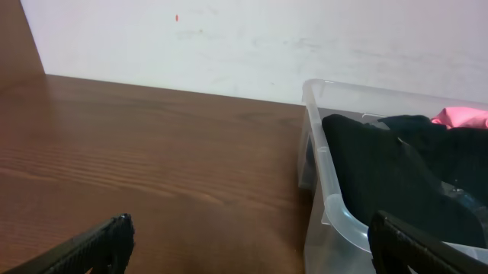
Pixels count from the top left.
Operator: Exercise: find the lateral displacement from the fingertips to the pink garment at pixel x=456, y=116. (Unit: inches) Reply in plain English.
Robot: Measured left/right from the fingertips, the pink garment at pixel x=456, y=116 sits 10 in to the right.
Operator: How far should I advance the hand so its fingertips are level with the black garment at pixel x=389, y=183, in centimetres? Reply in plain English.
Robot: To be level with the black garment at pixel x=389, y=183, the gripper must still advance 7 cm.
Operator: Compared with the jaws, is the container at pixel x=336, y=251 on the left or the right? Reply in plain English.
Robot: For alignment with the container at pixel x=336, y=251, the direction of travel is right.
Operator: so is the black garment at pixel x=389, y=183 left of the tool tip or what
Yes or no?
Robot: no
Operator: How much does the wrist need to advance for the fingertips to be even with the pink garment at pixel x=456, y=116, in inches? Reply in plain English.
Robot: Projected onto the approach axis, the distance from the fingertips to the pink garment at pixel x=456, y=116 comes to 8 in.
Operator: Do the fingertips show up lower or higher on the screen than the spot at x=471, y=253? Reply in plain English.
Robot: The fingertips are higher in the camera image.
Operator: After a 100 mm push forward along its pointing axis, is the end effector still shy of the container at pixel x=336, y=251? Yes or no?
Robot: no
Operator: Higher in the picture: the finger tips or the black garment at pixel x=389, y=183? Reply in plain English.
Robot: In the picture, the black garment at pixel x=389, y=183 appears higher than the finger tips.
